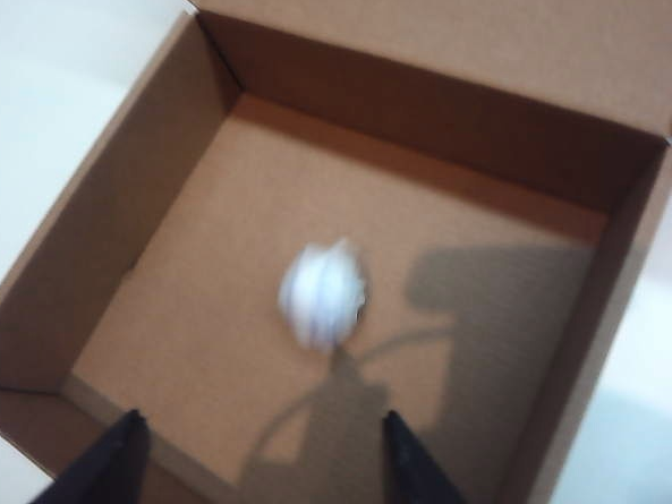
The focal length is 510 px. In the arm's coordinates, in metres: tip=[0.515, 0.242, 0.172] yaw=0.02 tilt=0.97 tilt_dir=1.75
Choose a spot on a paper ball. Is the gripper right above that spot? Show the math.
Paper ball: pixel (323, 283)
Where the gripper would land: (365, 442)
Error right in the image ≈ -0.011 m
Error up in the image ≈ 0.057 m
Image right, in the arm's axes = (cos(yaw), sin(yaw)) = (cos(0.02), sin(0.02)) = (1.000, 0.020)
Image up, in the arm's axes = (-sin(yaw), cos(yaw)) = (-0.020, 1.000)
Move = error right × image right + error up × image up = -0.011 × (1.000, 0.020) + 0.057 × (-0.020, 1.000) = (-0.012, 0.057) m
Goal = tip + move = (0.515, 0.242) + (-0.012, 0.057) = (0.503, 0.299) m
Distance to move = √((-0.012)² + 0.057²) = 0.058 m
Lined up (within 0.02 m)? 0.058 ≥ 0.02, so no
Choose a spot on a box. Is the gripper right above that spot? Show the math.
Box: pixel (459, 119)
Where the gripper would land: (365, 442)
Error right in the image ≈ 0.047 m
Error up in the image ≈ 0.125 m
Image right, in the arm's axes = (cos(yaw), sin(yaw)) = (cos(0.02), sin(0.02)) = (1.000, 0.020)
Image up, in the arm's axes = (-sin(yaw), cos(yaw)) = (-0.020, 1.000)
Move = error right × image right + error up × image up = 0.047 × (1.000, 0.020) + 0.125 × (-0.020, 1.000) = (0.044, 0.126) m
Goal = tip + move = (0.515, 0.242) + (0.044, 0.126) = (0.559, 0.368) m
Distance to move = √(0.044² + 0.126²) = 0.133 m
Lined up (within 0.02 m)? 0.133 ≥ 0.02, so no
